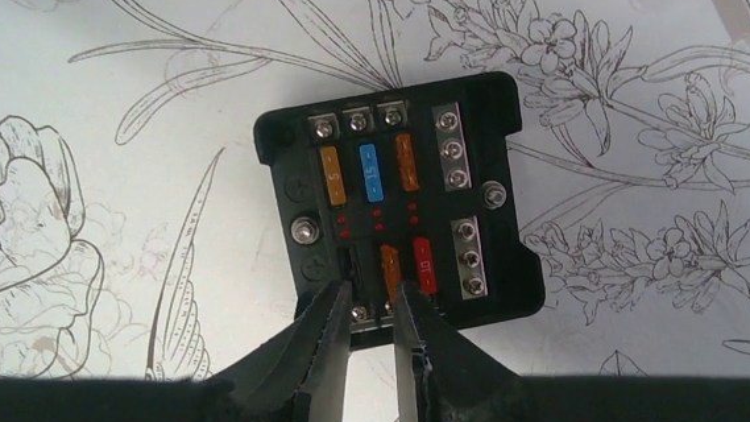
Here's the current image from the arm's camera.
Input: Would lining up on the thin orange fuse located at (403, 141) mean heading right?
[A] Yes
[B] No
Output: [A]
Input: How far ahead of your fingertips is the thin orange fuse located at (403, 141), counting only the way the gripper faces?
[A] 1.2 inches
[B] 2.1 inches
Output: [B]
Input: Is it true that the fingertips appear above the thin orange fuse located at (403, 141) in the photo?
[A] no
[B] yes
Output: [A]
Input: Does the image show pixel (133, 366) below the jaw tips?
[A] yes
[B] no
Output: [A]
